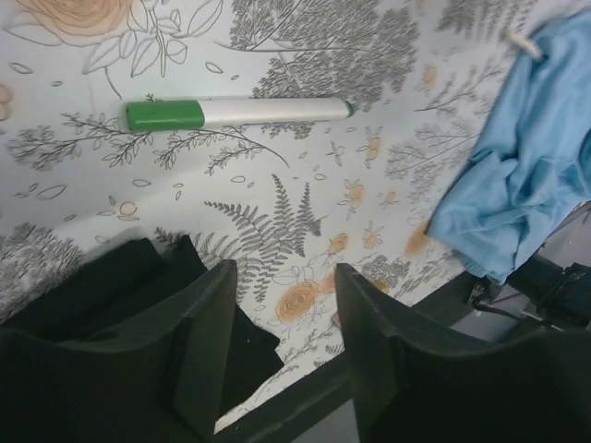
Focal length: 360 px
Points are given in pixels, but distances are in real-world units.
How far are the point at (x=137, y=310) and the point at (x=188, y=125) from each other? No need to be exact. -> Straight line: 95 mm.
How far are the point at (x=582, y=259) and the point at (x=205, y=108) from each other? No need to be exact. -> Straight line: 873 mm.
How far are the point at (x=556, y=249) and the point at (x=72, y=197) from each other? No need to be exact. -> Straight line: 850 mm.
What is the depth value of the point at (x=137, y=310)? No need to be exact. -> 181 mm, roughly.
please estimate depth for the point at (x=188, y=125)
No need to be exact. -> The camera is 159 mm from the point at (x=188, y=125).
